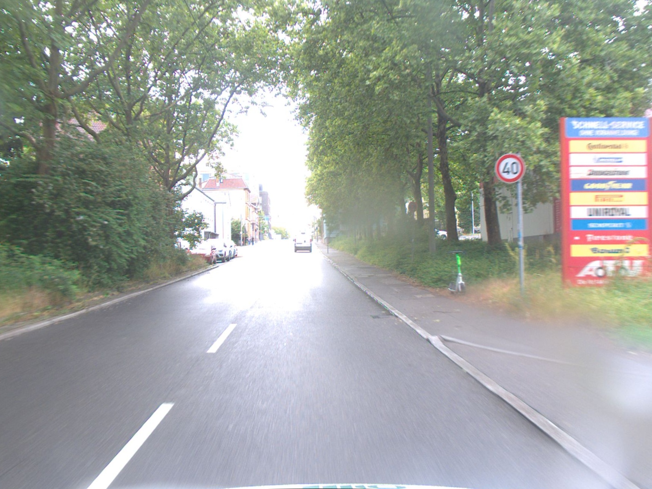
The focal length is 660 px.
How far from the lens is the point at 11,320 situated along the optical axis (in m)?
11.3

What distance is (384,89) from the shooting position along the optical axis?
19.5m

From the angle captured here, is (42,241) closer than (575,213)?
No

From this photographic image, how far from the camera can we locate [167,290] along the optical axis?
20.3 metres

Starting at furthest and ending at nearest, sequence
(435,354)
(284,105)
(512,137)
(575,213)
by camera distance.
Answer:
(284,105), (512,137), (575,213), (435,354)

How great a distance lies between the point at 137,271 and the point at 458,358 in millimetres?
14569

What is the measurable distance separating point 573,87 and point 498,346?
11.6 metres

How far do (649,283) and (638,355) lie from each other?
14.4ft

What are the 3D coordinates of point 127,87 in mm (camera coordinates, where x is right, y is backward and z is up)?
(-6918, -22814, 5202)

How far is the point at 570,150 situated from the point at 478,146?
24.8ft

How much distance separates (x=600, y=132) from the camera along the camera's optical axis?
45.6 ft

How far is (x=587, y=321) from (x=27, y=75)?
12.3 m

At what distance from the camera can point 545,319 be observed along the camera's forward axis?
1170 centimetres

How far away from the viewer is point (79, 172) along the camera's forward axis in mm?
16903

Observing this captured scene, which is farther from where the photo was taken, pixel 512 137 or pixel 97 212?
pixel 512 137

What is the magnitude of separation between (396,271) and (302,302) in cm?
1276

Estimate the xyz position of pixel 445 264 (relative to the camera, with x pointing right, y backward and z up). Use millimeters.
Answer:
(3872, -21370, -611)

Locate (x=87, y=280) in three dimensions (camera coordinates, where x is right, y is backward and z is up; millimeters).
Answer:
(-5942, -16317, -860)

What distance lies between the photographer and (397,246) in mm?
35367

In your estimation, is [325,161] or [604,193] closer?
[604,193]

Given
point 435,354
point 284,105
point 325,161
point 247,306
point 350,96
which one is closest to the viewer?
point 435,354

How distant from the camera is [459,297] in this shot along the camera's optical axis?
16.7 meters

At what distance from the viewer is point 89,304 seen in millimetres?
14788
